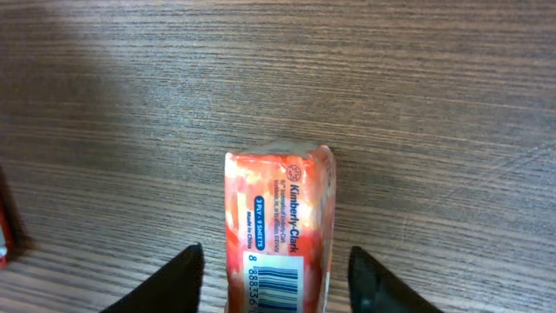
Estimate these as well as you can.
The orange plastic-wrapped tissue pack at pixel 278,209 sits 3.2 centimeters from the gripper's fingertips.
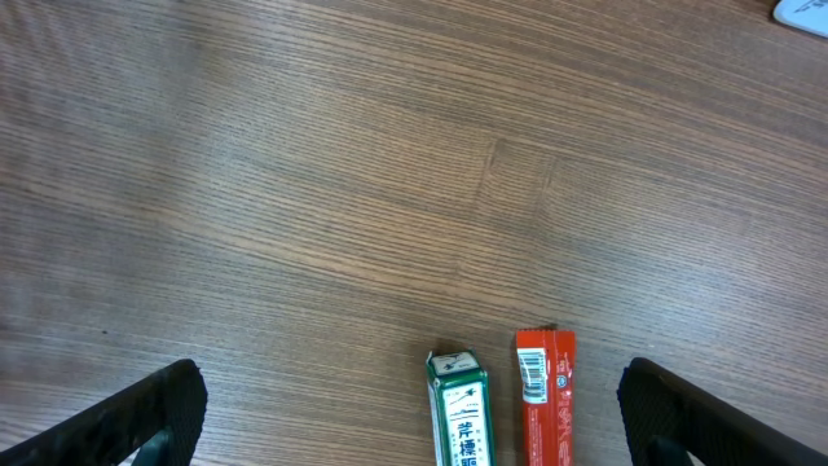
The red stick pack at pixel 546,401 sits 18.3 centimeters from the gripper's fingertips.
